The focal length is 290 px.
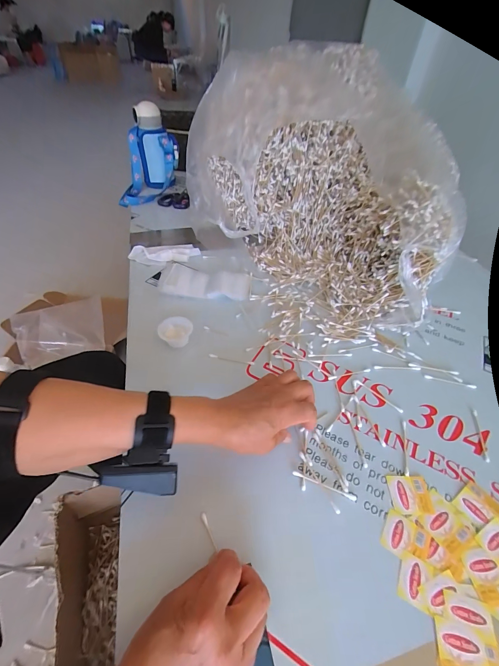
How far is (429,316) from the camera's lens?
53.4cm

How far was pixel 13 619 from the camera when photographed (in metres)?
0.555

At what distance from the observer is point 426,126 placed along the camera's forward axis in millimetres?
596

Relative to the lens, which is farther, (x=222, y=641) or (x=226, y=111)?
(x=226, y=111)

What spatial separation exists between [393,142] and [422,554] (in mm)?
713

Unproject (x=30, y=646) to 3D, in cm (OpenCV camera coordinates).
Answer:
(-40.5, 58.1, 53.6)

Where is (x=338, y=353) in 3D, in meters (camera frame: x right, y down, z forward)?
(0.144, 0.033, 0.471)

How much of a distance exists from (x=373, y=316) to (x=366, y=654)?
0.434 metres

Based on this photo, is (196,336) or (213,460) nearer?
(213,460)

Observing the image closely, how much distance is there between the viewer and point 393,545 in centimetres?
29.8

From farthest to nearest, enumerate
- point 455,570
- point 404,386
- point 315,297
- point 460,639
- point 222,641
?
point 315,297 → point 404,386 → point 455,570 → point 460,639 → point 222,641

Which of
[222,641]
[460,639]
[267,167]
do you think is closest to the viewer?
[222,641]

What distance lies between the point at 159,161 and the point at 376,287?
752 millimetres

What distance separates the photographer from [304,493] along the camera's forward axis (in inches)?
12.91

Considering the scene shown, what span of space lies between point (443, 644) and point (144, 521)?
0.958ft

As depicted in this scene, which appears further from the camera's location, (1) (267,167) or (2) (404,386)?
(1) (267,167)

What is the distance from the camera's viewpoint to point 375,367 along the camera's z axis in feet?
1.490

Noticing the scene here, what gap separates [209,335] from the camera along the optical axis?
487 mm

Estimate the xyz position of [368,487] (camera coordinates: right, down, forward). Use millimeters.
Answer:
(138, 179, 336)

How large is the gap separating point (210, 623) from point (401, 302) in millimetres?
503

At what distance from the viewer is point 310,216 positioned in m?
0.666

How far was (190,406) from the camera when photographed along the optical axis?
293 millimetres

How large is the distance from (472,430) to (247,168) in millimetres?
623
